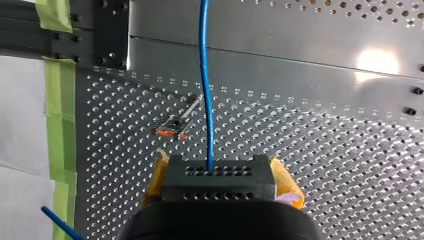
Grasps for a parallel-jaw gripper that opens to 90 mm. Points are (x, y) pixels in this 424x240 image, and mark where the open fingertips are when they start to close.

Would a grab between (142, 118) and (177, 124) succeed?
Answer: No

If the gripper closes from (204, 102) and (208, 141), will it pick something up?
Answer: No

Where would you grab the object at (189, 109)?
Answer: [[172, 138], [173, 113]]

